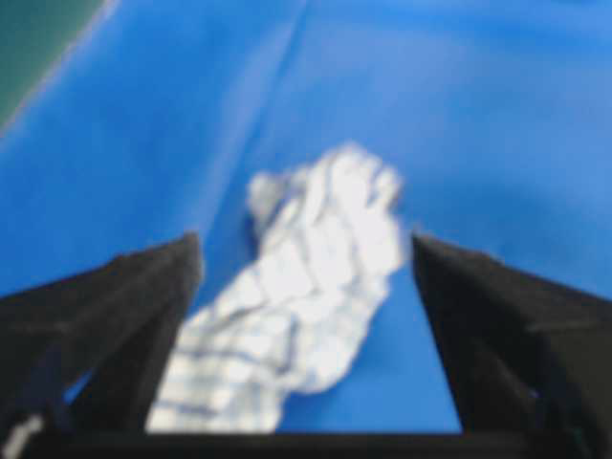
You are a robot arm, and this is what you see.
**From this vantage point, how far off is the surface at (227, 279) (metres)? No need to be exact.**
approx. 0.36 m

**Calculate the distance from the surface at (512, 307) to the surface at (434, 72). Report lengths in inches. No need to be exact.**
approx. 16 in

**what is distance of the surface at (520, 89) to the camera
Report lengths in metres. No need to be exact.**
approx. 0.47 m

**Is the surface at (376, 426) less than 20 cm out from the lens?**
no

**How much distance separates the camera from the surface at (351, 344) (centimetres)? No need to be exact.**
approx. 32 cm

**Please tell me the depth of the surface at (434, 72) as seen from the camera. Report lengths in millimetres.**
approx. 483 mm

